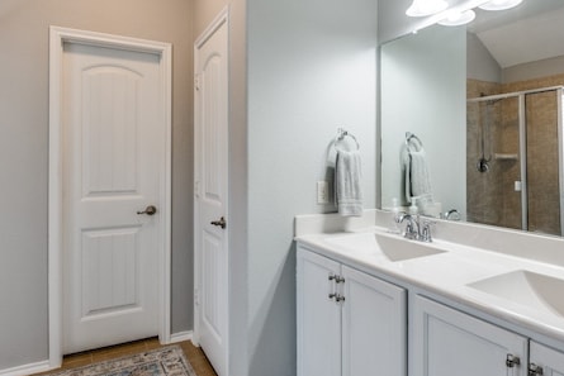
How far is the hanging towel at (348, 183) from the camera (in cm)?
193.5
